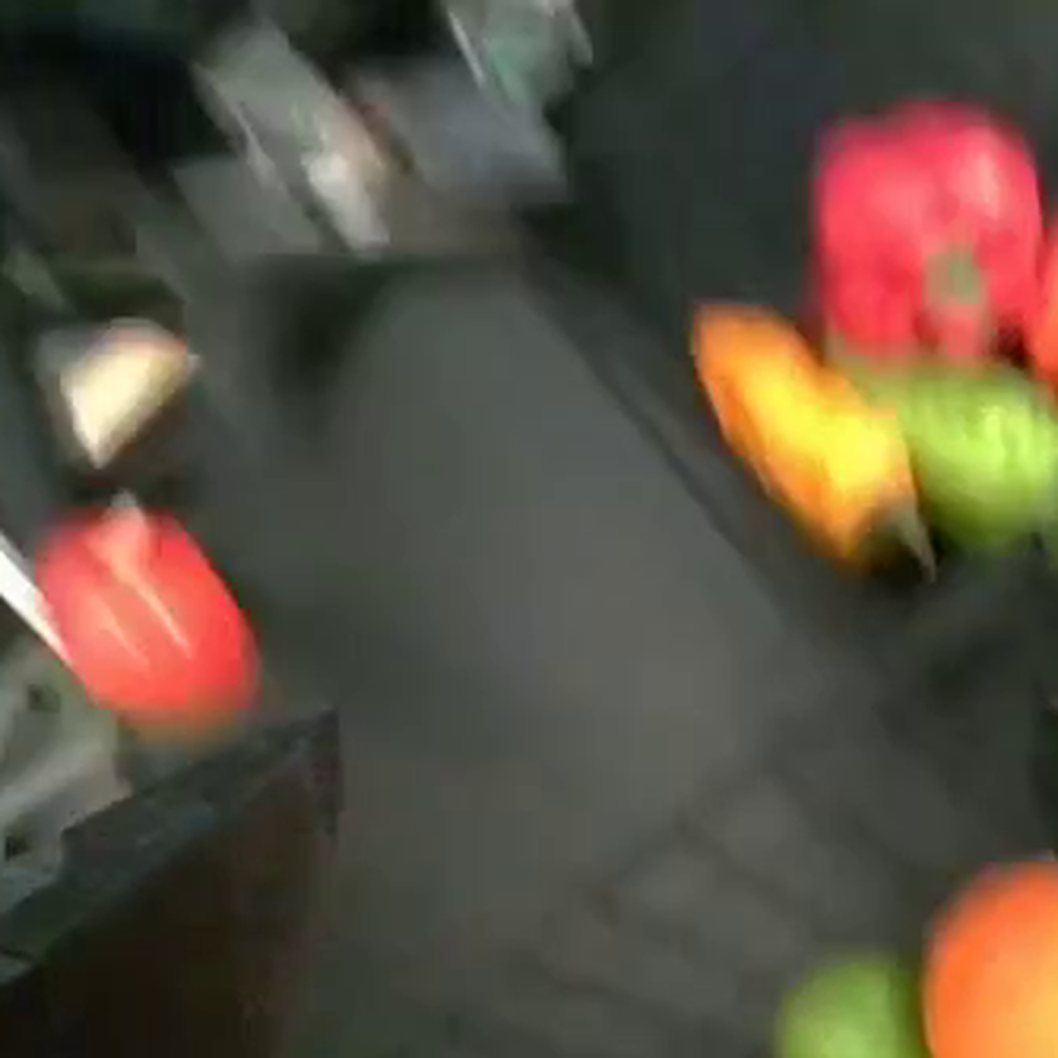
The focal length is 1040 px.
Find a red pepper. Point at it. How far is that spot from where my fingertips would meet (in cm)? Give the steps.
Where the fingertips would meet: pixel (709, 748), depth ~ 10.9 cm
Red pepper: pixel (926, 172), depth ~ 31.8 cm
Forward = object depth - fingertip depth = 31.8 - 10.9 = 20.9 cm
Right of the fingertips ~ 8.8 cm
Down from the fingertips ~ -14.3 cm
Total distance = sqrt(forward**2 + right**2 + down**2) = sqrt(20.9**2 + 8.8**2 + (-14.3)**2) = 26.8 cm
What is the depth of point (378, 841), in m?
0.464
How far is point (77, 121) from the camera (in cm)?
18.3
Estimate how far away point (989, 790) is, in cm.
33.4
